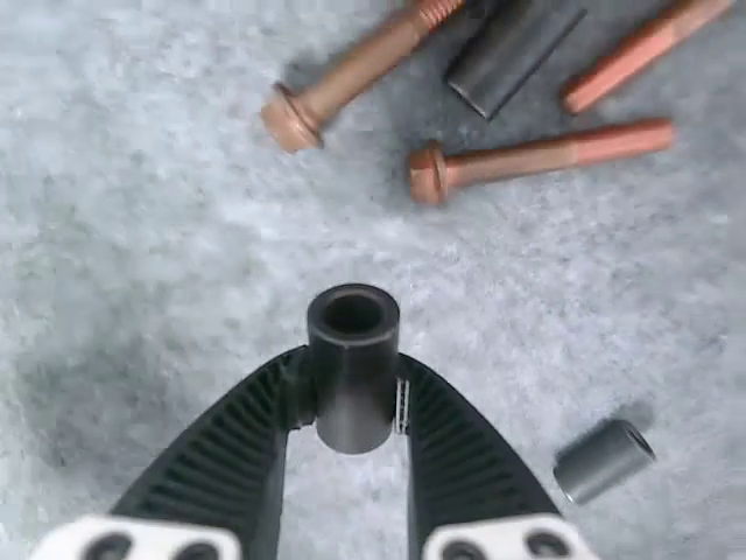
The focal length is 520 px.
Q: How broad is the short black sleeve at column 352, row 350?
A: 1.8 cm.
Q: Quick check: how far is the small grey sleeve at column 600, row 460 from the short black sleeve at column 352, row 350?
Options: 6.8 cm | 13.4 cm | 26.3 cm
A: 13.4 cm
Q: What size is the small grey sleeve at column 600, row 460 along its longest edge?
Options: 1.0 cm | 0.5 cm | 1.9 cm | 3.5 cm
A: 3.5 cm
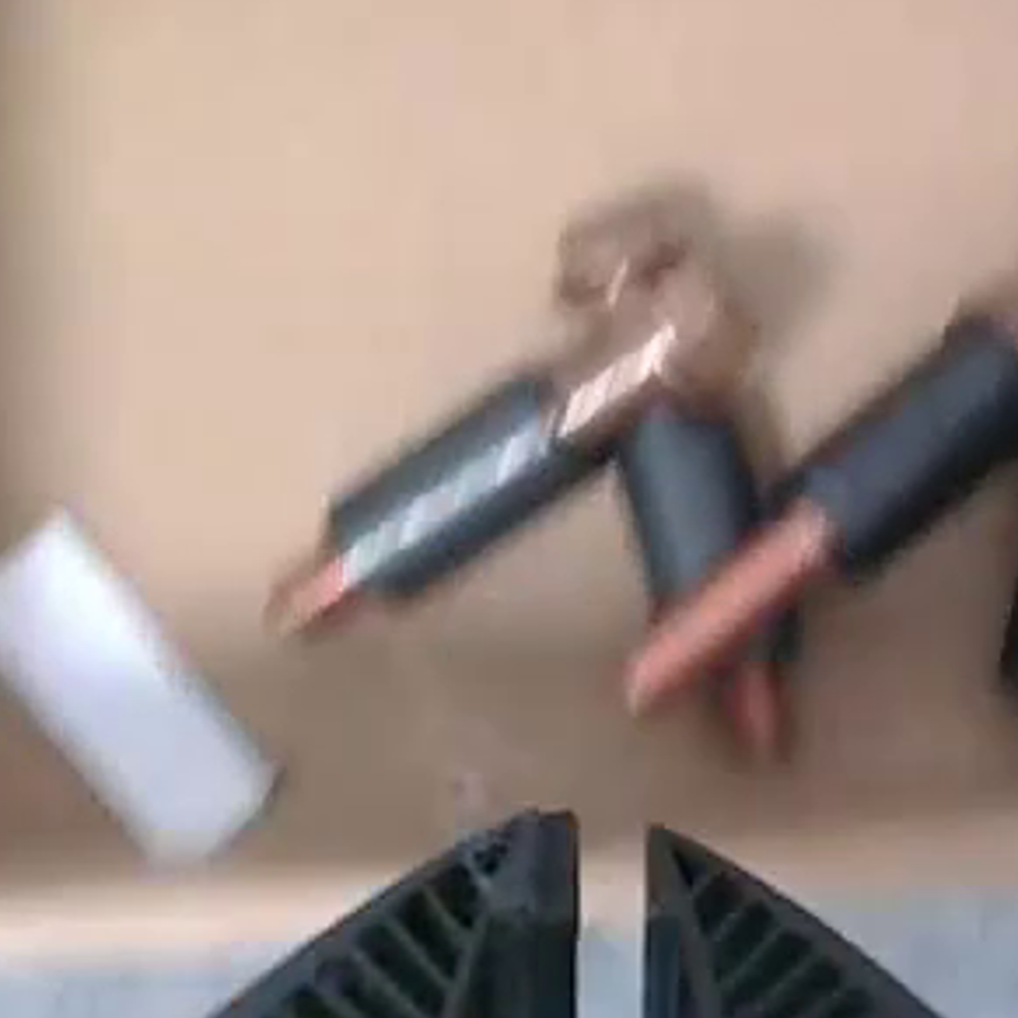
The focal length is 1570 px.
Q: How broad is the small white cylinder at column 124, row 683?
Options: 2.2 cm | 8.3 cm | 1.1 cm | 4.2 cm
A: 2.2 cm
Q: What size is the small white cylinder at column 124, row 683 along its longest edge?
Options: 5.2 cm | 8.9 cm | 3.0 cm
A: 5.2 cm
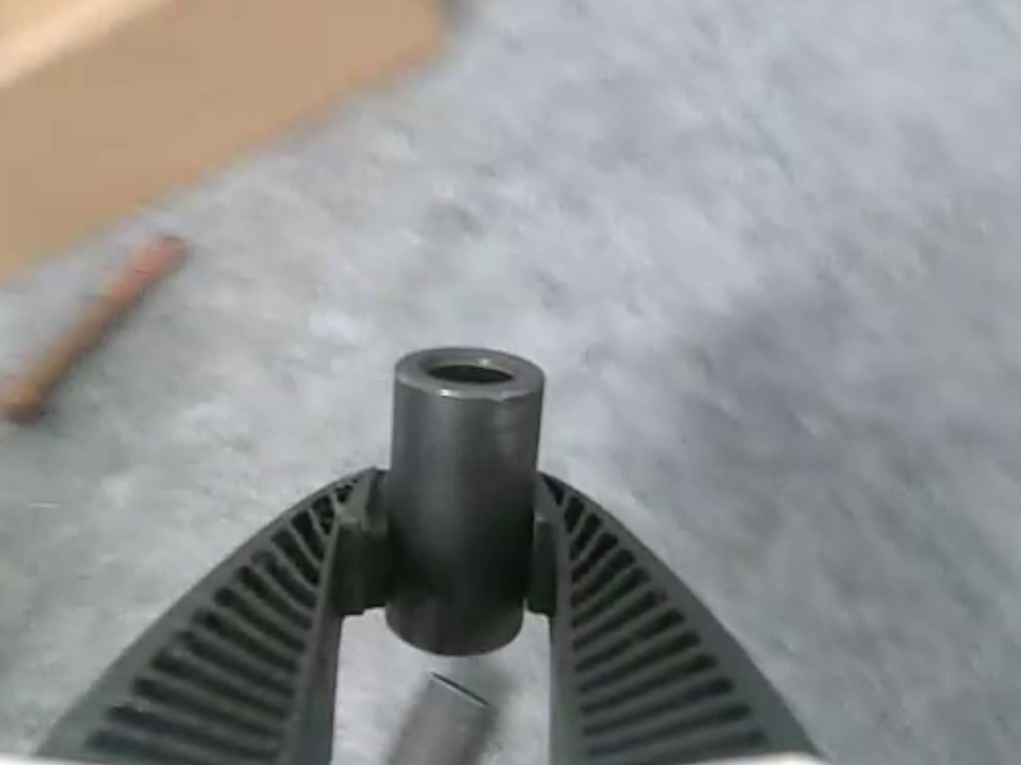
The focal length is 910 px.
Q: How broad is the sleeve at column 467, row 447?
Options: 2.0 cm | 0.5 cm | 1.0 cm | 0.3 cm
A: 2.0 cm
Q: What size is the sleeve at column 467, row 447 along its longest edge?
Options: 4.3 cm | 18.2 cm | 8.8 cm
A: 4.3 cm
